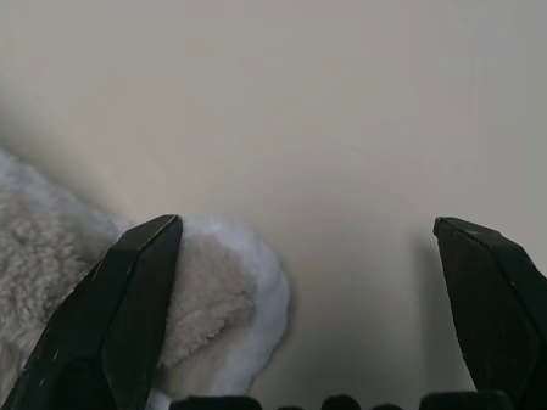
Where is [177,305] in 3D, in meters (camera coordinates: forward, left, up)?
(0.126, 0.025, -0.026)

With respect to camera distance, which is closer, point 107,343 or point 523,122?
point 107,343

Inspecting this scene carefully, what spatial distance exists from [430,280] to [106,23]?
0.119m

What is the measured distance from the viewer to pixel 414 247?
0.143 meters

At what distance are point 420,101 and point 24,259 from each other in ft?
0.414

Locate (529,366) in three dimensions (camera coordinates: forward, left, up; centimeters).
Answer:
(8.2, -4.2, -2.7)

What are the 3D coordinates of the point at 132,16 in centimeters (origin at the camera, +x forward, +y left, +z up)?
(13.7, 4.1, 5.5)

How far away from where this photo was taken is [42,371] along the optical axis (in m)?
0.071

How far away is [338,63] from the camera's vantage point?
153 millimetres

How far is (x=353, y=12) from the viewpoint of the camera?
161mm

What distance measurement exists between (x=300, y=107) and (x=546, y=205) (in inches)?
3.53

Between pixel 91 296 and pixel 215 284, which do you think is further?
pixel 215 284

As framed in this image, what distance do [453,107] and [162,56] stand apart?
0.096 m

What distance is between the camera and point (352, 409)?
0.066m

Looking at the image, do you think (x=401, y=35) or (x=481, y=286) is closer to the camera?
(x=481, y=286)

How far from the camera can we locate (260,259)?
130 mm

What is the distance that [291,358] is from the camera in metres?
0.131

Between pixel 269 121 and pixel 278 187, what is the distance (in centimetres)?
2.0

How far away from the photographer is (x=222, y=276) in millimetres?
127

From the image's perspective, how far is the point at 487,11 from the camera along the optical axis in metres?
0.180

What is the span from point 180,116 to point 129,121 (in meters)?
0.014
